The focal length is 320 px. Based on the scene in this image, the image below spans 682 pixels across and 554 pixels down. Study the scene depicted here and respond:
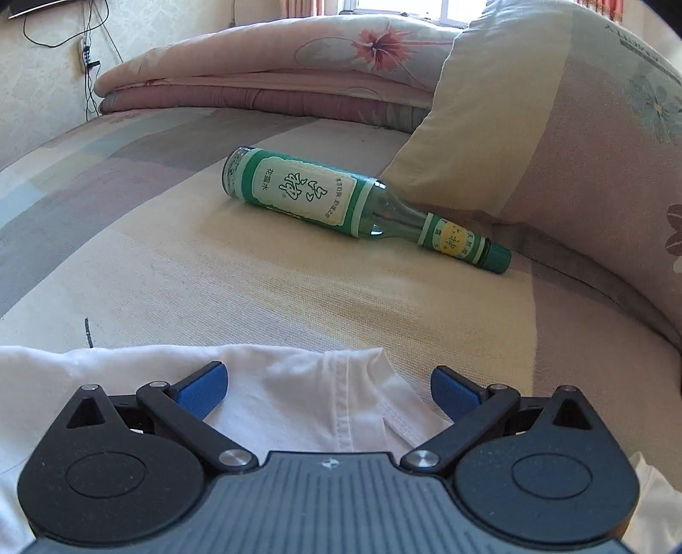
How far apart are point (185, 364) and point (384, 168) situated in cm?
30.4

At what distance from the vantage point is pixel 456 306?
7.57 inches

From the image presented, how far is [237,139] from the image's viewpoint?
411mm

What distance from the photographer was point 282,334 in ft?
0.57

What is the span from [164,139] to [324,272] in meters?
0.42

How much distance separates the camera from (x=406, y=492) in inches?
1.94

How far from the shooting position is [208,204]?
0.886 ft

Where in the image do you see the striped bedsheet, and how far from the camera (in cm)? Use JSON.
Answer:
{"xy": [170, 264], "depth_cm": 20.9}

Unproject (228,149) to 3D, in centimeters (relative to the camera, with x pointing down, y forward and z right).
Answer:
(-19.0, 37.9, -13.6)

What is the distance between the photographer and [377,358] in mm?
158

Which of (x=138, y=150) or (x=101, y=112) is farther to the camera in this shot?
(x=101, y=112)

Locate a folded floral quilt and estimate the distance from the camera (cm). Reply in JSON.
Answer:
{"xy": [277, 64], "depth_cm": 45.2}

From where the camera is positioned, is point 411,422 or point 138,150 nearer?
point 411,422

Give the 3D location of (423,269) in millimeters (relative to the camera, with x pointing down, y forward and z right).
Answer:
(-17, 218, 66)

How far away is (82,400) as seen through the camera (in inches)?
2.58

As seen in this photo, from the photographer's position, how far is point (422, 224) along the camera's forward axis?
22.7 cm

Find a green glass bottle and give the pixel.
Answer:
(341, 200)

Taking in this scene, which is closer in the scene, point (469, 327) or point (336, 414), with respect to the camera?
point (336, 414)

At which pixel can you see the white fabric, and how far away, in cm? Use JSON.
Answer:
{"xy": [277, 375], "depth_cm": 15.3}

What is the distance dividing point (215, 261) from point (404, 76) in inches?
15.16

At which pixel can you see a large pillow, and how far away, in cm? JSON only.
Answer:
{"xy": [575, 149], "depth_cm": 16.4}

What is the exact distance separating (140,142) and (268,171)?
14.59 inches
